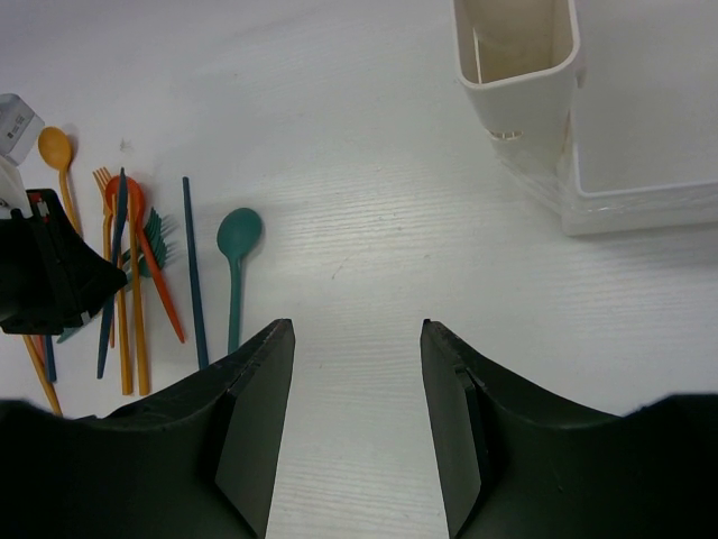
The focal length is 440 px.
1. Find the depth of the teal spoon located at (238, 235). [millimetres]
371 millimetres
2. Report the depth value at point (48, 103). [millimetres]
494 millimetres
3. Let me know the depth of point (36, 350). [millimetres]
454 millimetres
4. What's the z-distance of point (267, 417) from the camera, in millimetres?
110 millimetres
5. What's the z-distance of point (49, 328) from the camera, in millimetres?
308 millimetres
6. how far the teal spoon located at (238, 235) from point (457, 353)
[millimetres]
295 millimetres
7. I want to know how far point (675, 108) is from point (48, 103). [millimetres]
595 millimetres
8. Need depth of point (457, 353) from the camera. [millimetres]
107 millimetres
